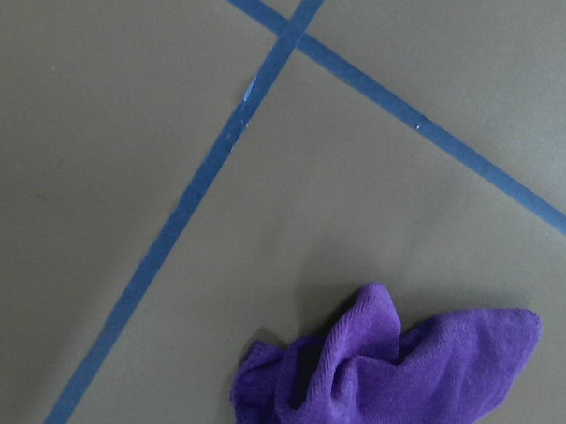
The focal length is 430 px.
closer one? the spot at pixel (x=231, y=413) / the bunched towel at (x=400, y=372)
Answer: the bunched towel at (x=400, y=372)
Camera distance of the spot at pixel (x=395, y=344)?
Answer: 22.6cm
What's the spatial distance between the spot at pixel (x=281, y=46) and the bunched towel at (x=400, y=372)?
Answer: 17.6cm
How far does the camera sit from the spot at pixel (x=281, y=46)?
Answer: 22.8cm
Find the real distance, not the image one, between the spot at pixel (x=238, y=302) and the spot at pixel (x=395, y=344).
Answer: 8.7cm
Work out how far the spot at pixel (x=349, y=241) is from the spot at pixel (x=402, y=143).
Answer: 6.4cm
